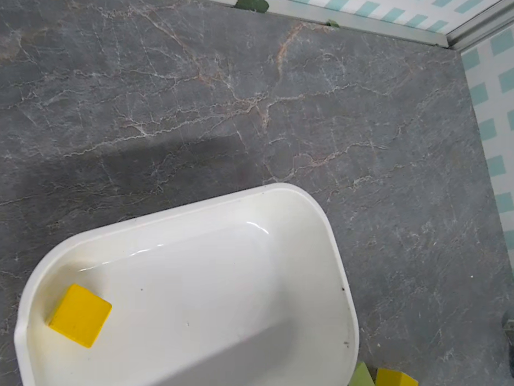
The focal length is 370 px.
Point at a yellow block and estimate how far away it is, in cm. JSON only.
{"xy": [80, 314], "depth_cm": 23.7}
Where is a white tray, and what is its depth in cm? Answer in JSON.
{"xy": [223, 351], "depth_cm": 31.3}
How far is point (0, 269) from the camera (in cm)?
24.7
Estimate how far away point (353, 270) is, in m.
0.411
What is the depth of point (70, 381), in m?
0.256
